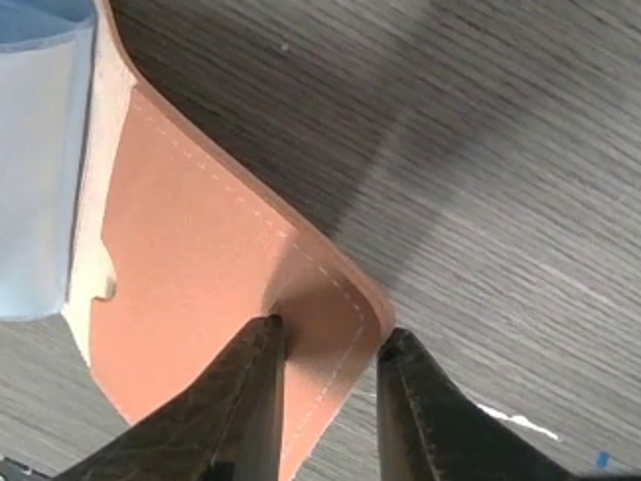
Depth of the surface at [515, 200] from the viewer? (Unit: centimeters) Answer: 16.6 cm
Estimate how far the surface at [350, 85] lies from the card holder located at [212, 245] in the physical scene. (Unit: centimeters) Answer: 3.9 cm
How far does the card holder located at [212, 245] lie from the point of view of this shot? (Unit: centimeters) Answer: 15.1 cm
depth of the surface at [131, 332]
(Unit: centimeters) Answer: 18.2 cm
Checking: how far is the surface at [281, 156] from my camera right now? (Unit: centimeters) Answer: 17.5 cm
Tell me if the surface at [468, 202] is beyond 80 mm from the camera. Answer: yes
